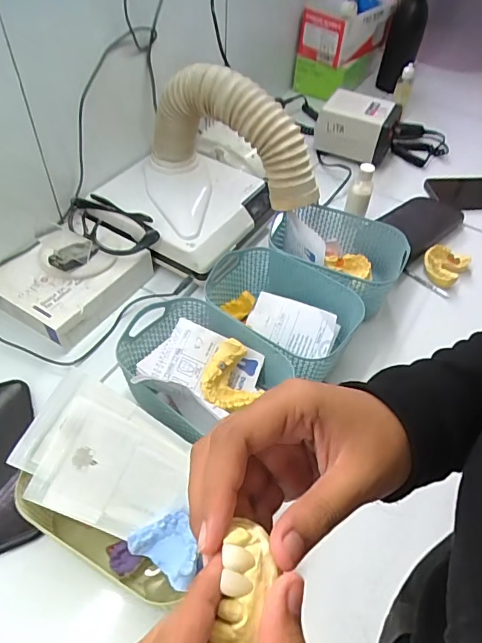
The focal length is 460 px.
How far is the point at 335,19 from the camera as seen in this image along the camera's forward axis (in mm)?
899

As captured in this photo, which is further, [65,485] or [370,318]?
[370,318]

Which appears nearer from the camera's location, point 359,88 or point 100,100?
point 100,100

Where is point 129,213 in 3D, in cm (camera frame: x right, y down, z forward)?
(-14.6, -14.1, 59.6)

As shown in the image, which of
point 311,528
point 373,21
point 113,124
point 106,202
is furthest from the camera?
point 373,21

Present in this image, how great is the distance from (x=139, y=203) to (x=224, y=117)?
0.521 feet

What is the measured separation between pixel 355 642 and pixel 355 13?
1.009m

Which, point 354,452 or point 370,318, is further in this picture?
point 370,318

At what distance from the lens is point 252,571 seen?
16.2 centimetres

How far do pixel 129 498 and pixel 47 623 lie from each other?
114mm

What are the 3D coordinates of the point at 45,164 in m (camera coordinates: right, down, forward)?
(-0.245, -0.196, 0.571)

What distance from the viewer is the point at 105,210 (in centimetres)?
60.3

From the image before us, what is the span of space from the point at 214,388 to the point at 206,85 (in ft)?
1.177

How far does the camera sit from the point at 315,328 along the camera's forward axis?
0.510m

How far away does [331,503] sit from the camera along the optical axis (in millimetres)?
183

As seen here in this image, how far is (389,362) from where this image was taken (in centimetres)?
59.2

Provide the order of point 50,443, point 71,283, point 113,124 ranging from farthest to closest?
point 113,124, point 71,283, point 50,443

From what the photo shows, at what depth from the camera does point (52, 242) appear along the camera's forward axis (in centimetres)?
53.7

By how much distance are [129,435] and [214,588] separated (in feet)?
0.807

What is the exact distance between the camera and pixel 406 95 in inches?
39.17

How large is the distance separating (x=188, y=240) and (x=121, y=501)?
31.8 cm

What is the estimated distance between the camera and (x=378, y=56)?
1095 millimetres

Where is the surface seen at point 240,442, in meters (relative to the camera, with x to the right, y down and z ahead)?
(0.000, 0.048, 0.181)
